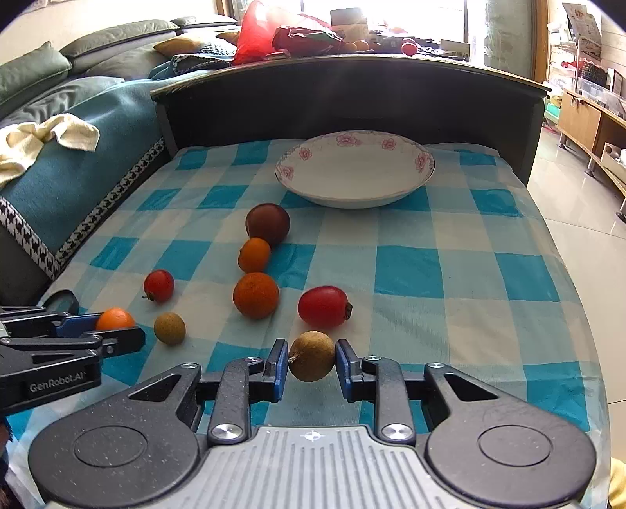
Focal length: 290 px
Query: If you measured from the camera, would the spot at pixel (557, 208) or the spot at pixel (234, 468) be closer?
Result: the spot at pixel (234, 468)
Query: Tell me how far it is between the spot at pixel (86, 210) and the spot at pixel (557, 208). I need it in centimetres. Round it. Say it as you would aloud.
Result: one hundred twenty-six centimetres
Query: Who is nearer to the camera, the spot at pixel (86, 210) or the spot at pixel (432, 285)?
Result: the spot at pixel (432, 285)
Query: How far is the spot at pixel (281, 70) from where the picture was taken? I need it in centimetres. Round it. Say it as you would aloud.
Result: thirty-three centimetres
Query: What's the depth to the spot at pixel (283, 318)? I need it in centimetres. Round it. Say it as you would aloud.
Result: twenty-one centimetres
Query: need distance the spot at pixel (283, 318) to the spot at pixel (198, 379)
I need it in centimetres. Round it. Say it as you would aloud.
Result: thirteen centimetres
